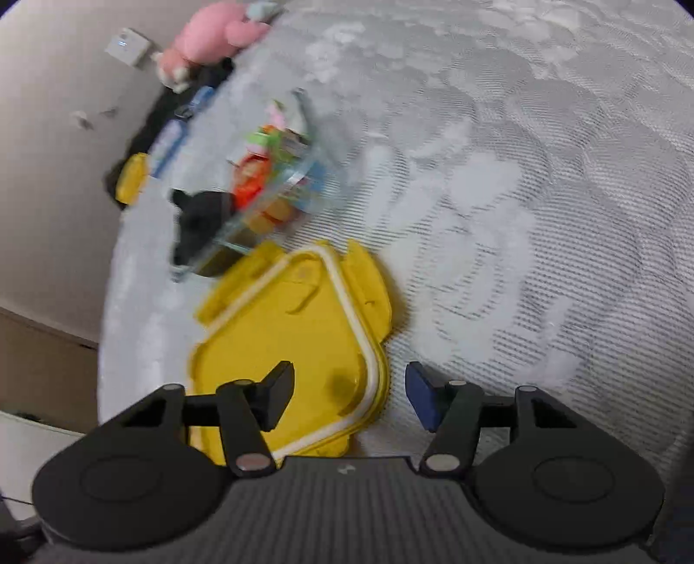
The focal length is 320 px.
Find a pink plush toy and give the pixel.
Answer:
(213, 37)

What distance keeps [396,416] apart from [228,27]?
109.8cm

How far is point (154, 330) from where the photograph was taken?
1.297 feet

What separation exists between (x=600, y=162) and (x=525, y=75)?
10.3 centimetres

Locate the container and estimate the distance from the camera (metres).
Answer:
(264, 195), 0.217 metres

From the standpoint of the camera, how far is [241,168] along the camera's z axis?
284 millimetres

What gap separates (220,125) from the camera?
0.541 m

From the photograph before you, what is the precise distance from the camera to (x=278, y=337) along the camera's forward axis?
232mm

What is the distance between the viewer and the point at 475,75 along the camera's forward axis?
0.206 metres

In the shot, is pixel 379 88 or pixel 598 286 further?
pixel 379 88

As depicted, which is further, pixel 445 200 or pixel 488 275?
pixel 445 200

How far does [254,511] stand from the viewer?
43mm

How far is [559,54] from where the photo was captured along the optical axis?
0.161 metres

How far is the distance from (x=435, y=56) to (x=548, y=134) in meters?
0.160

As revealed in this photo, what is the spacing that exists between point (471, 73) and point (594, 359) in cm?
23.3

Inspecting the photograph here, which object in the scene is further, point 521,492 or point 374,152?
point 374,152

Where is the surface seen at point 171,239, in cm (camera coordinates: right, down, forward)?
(-28.0, -8.4, 46.1)

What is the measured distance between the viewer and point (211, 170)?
1.513 feet

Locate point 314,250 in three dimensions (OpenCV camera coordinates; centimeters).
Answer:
(-2.3, -3.0, 23.1)
